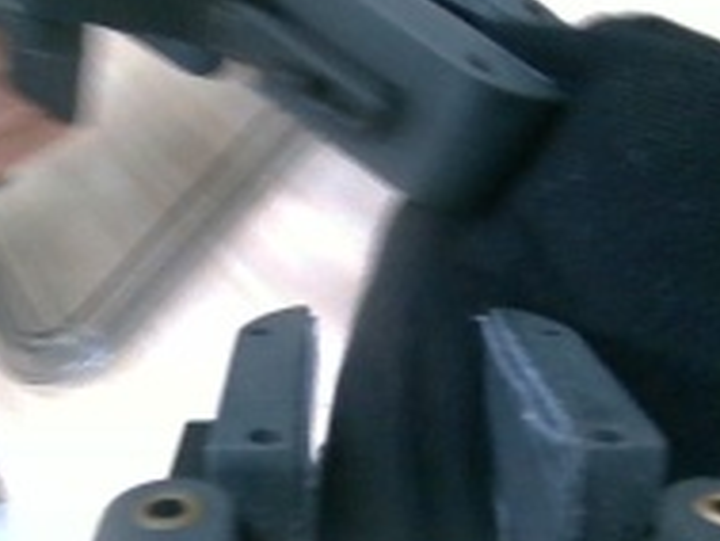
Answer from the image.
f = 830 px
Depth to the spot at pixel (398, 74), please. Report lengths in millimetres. 93 millimetres
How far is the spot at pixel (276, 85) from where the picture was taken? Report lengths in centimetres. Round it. 10 centimetres
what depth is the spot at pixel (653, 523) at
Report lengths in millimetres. 66 millimetres
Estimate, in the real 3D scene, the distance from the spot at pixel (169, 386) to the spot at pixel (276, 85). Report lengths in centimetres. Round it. 11 centimetres
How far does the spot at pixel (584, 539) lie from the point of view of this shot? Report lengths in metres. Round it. 0.07 metres
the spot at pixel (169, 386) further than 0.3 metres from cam no
